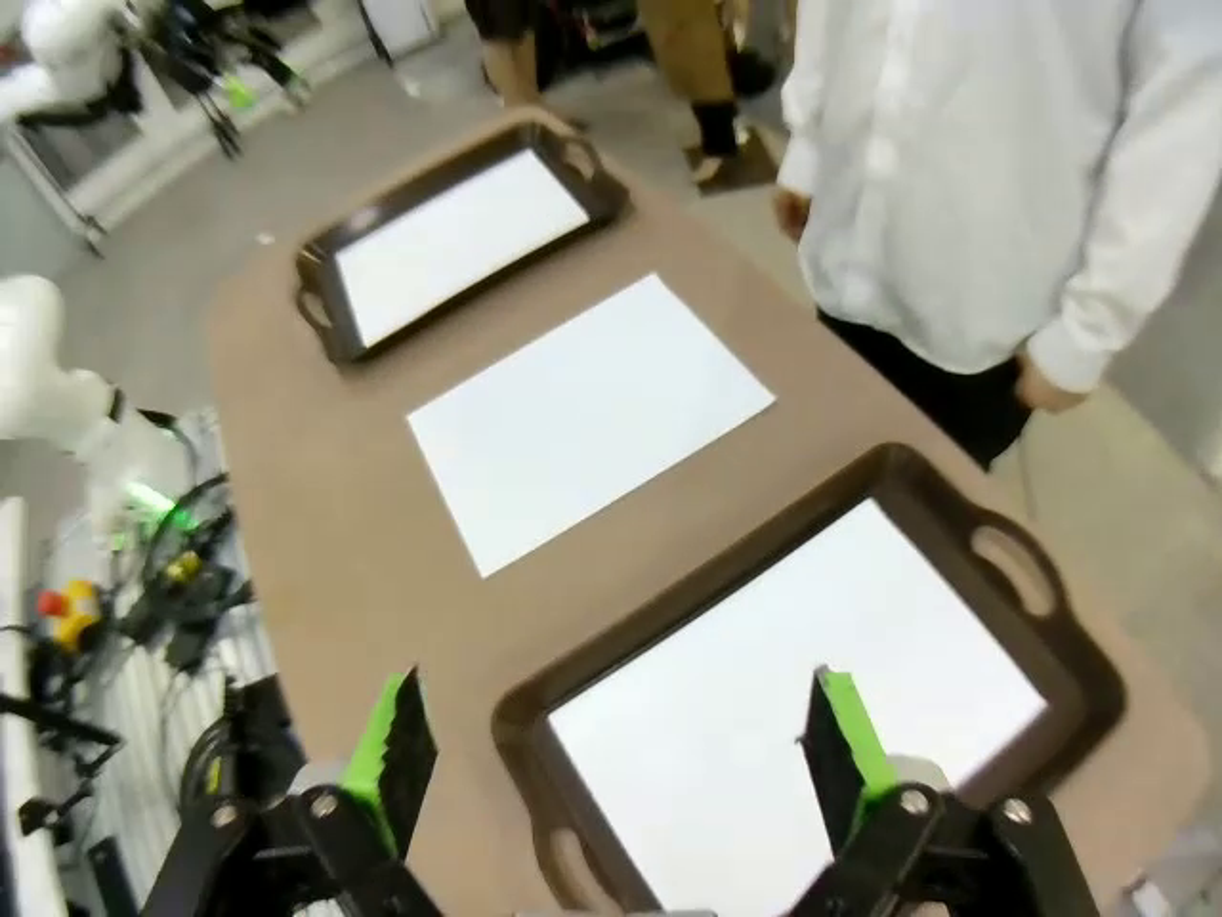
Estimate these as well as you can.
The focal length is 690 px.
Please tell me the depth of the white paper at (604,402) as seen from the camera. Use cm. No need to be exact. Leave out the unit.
63
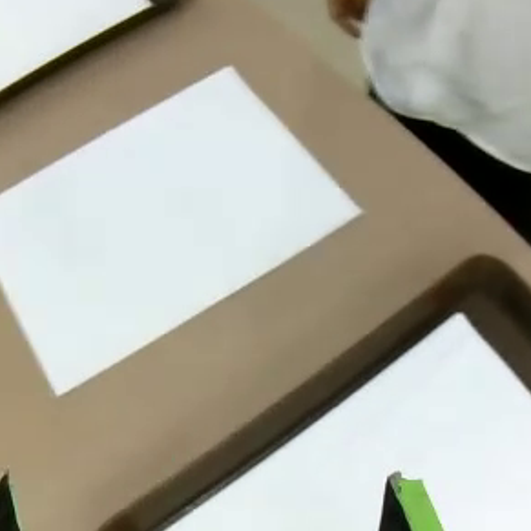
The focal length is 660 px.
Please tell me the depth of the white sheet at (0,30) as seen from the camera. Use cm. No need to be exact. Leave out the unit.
70
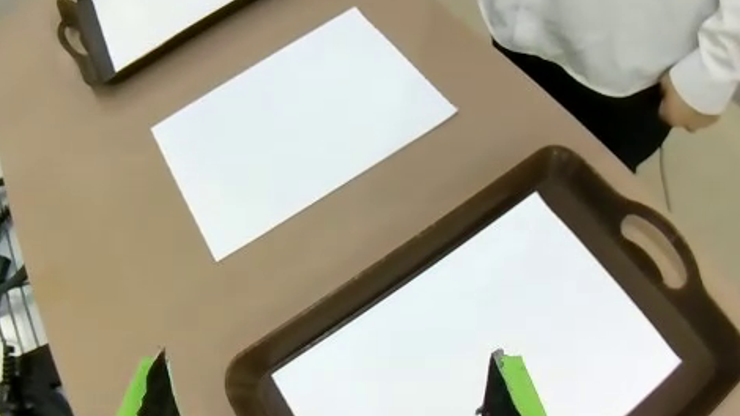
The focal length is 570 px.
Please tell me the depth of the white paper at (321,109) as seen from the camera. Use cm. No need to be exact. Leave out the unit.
63
